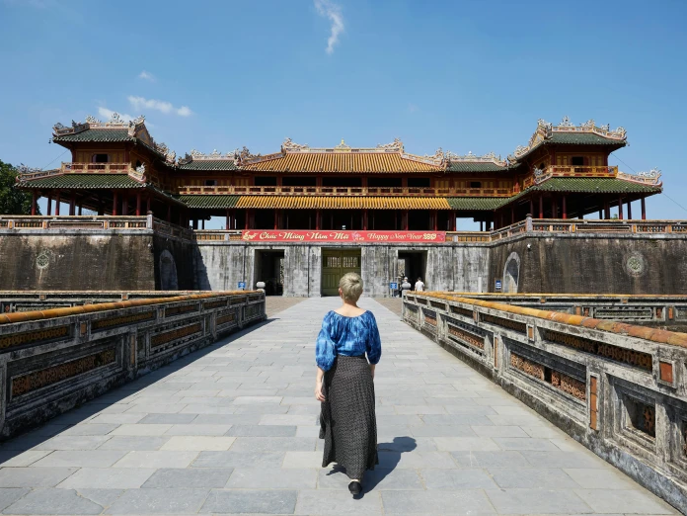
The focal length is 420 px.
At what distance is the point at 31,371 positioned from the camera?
13.4 ft

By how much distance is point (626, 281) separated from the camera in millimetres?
21906

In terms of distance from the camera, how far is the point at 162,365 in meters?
7.01

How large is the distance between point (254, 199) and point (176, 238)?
23.4 feet

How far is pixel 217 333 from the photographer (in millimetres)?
9872

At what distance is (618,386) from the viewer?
328 centimetres

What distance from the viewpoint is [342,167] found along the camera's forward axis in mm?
32062

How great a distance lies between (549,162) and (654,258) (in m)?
9.09

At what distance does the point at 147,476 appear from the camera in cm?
309

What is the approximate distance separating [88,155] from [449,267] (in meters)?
24.2

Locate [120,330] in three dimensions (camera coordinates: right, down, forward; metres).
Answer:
(-2.97, 0.97, 5.65)

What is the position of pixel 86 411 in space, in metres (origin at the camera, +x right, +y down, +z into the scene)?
(-2.81, 1.68, 4.63)

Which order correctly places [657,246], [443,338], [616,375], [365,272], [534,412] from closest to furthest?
[616,375] < [534,412] < [443,338] < [657,246] < [365,272]

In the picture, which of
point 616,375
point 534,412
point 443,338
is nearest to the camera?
point 616,375

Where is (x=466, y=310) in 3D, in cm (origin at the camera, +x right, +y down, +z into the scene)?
(223, 96, 768)

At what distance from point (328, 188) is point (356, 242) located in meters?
5.47

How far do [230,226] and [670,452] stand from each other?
3029 cm

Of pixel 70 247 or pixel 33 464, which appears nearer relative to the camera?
pixel 33 464

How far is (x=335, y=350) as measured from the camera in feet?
10.0

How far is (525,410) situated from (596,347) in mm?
1514

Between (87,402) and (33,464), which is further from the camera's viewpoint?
(87,402)

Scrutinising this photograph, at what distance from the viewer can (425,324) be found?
11.3 m

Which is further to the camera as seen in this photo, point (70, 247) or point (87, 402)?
point (70, 247)
